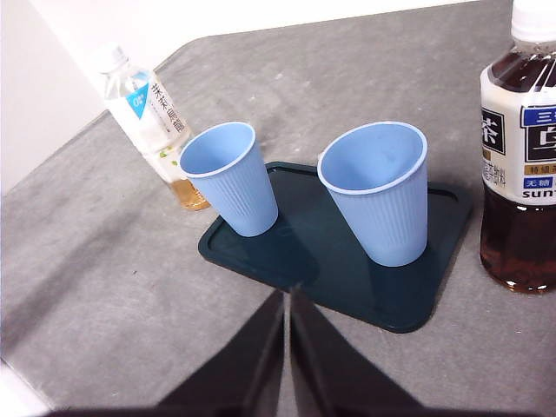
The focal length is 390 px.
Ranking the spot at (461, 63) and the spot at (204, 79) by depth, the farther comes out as the spot at (204, 79).
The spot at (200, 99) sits 74.1 cm from the camera.
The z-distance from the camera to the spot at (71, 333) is 43.2 cm.
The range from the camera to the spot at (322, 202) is 43.4 cm.
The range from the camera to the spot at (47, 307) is 47.7 cm.
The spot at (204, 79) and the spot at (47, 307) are 51.4 cm apart.
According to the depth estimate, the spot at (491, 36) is 54.4 cm from the camera.
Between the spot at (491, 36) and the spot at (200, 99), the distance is 48.8 cm.
